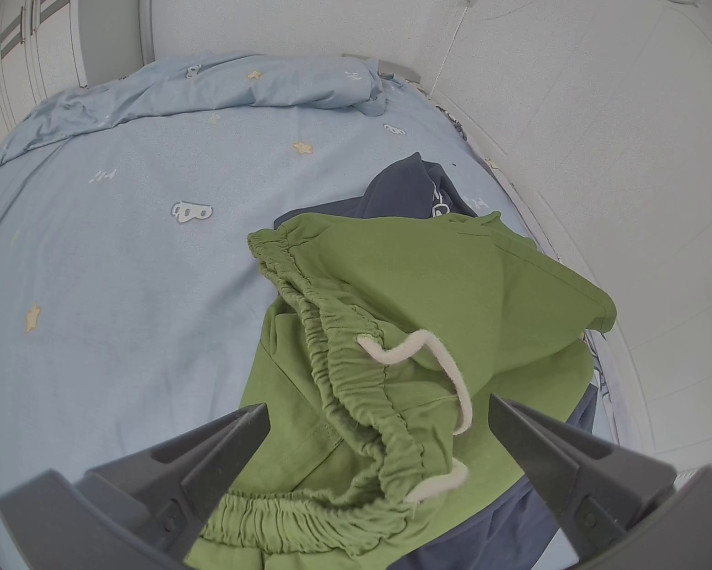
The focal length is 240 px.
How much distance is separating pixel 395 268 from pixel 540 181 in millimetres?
440

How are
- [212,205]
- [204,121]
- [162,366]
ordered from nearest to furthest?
[162,366], [212,205], [204,121]

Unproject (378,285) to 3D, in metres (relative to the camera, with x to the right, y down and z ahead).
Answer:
(0.014, 0.001, 0.148)

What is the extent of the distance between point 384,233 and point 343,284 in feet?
0.18

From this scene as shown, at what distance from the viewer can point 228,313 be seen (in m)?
0.19

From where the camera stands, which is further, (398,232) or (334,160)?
(334,160)

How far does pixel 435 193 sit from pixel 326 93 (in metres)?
0.37

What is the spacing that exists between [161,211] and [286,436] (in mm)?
281

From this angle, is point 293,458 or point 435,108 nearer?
point 293,458

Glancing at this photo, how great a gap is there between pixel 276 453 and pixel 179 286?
168mm

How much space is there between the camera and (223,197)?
260 mm

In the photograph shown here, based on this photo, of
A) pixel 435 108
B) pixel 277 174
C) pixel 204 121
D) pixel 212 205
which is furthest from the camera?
pixel 435 108

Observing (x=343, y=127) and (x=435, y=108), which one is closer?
(x=343, y=127)

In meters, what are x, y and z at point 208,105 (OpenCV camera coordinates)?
(-0.316, -0.375, 0.383)

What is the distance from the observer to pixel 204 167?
285mm

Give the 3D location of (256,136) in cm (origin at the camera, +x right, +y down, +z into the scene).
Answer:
(-17.0, -25.0, 34.8)

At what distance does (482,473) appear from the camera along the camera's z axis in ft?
0.41

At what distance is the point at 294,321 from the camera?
158 millimetres

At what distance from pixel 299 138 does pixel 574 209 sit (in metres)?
0.49

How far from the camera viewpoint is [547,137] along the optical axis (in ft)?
1.08

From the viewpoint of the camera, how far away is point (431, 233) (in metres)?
0.18

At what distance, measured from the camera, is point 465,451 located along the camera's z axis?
13.8 centimetres

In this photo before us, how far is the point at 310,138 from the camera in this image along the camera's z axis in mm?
367
